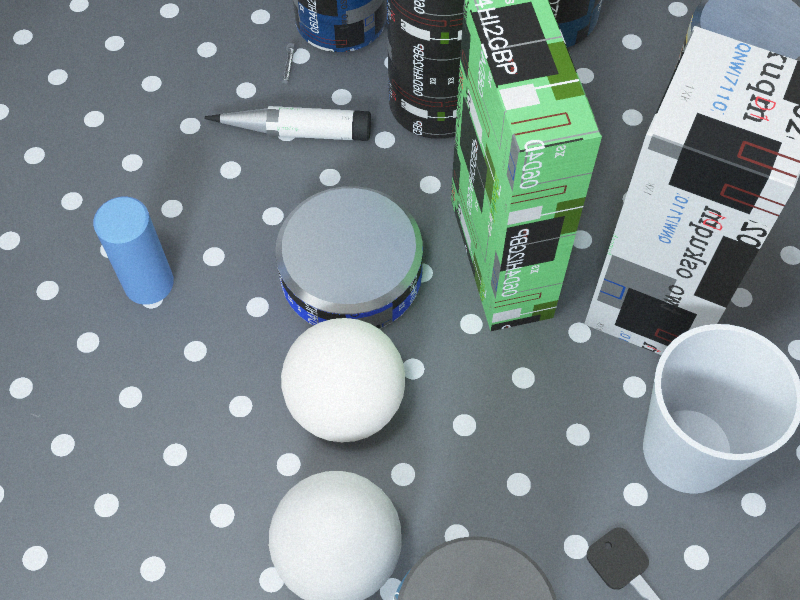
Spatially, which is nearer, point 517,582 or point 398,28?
point 517,582

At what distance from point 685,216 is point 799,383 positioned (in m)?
0.102

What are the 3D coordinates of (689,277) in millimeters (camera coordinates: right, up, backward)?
(146, 11, -553)

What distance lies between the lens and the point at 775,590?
1497mm

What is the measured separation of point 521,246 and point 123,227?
21.3 centimetres

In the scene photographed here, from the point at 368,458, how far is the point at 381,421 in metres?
0.039

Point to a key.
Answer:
[620, 562]

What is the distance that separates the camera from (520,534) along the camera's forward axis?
58.5 cm

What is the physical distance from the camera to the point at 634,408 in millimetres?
618

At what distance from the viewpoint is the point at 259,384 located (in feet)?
2.052

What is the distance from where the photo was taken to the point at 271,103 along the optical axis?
2.354 feet

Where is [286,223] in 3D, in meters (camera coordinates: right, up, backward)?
(-0.066, 0.044, -0.635)

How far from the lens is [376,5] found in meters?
0.708

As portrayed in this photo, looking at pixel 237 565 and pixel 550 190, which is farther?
pixel 237 565

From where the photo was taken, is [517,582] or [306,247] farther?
[306,247]

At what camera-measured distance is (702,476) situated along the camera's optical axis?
55.4 centimetres

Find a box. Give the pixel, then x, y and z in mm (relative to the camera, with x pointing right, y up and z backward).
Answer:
(701, 191), at (135, 49, -492)

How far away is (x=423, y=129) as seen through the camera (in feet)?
2.265

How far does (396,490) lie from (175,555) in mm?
122
